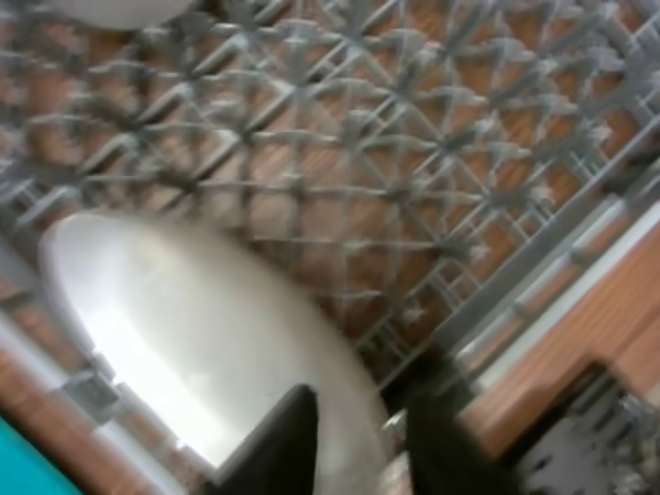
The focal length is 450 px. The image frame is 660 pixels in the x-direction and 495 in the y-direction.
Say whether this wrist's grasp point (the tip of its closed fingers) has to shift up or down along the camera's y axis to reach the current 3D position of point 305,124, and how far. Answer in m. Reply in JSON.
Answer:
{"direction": "up", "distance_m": 0.124}

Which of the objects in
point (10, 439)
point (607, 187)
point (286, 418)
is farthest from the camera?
point (10, 439)

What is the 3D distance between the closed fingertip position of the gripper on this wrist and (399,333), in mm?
243

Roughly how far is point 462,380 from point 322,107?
8.25 inches

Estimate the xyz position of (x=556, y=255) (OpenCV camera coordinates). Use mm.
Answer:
(153, 5, 291)

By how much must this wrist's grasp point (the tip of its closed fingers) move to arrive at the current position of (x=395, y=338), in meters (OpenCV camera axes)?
(0.043, 0.034, 0.237)

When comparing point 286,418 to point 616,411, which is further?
point 616,411

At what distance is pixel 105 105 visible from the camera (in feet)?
1.050

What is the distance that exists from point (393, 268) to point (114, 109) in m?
0.228

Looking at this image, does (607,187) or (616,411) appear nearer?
(607,187)

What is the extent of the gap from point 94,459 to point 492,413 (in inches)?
12.05

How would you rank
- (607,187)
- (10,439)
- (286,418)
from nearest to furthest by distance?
(286,418) → (607,187) → (10,439)

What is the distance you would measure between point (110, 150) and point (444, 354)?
10.64 inches

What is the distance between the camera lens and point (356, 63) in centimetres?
32.3

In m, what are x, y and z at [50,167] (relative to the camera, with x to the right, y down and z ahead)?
(-0.191, -0.055, 0.318)

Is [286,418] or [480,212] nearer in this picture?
[286,418]

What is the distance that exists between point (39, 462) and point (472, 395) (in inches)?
12.15

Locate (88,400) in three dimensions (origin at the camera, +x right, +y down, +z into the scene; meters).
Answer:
(-0.127, 0.081, 0.245)

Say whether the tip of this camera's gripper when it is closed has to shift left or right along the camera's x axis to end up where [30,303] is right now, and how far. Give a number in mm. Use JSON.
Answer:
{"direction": "left", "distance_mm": 173}

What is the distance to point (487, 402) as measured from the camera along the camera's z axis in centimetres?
35.3

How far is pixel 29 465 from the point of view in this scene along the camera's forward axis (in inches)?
13.09

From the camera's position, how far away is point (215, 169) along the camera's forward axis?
0.328 metres

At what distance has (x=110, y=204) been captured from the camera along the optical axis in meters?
0.322

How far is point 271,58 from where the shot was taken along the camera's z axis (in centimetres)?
32.2

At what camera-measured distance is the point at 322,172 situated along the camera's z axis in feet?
1.084

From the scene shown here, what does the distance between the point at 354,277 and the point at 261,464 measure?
10.74 inches

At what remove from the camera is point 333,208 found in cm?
33.2
